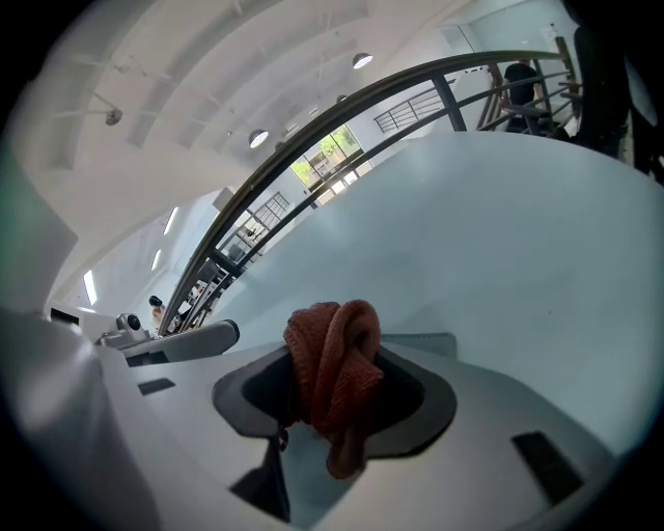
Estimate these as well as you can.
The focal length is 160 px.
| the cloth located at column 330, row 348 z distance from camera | 73 millimeters |
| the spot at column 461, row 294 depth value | 104 millimeters |
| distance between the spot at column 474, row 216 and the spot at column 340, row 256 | 192 millimeters |
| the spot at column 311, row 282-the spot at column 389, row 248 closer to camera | the spot at column 389, row 248 |
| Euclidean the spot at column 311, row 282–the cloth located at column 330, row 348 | 185 millimeters |
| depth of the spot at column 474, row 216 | 138 millimeters |
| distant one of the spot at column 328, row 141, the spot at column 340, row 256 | the spot at column 328, row 141 |
